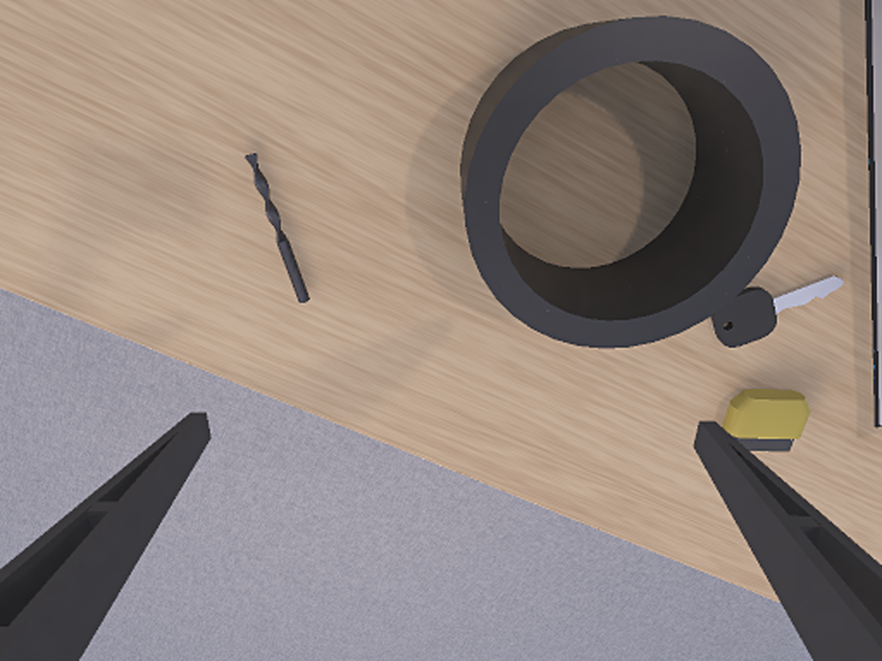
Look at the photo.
Needed: the hand-frame displacement taking the fingertips to the roll of tape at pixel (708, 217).
=> Estimate: 8.7 cm right, 2.1 cm up and 9.7 cm forward.
Needed: the hand-frame displacement taking the fingertips to the drill bit.
=> Estimate: 6.6 cm left, 1.0 cm up and 11.3 cm forward.
Needed: the hand-frame displacement taking the fingertips to the spot at pixel (879, 28).
=> Estimate: 13.7 cm right, 7.9 cm up and 11.4 cm forward.
Needed: the hand-frame displacement taking the fingertips to the spot at pixel (645, 501).
=> Estimate: 9.7 cm right, 12.9 cm down and 12.7 cm forward.
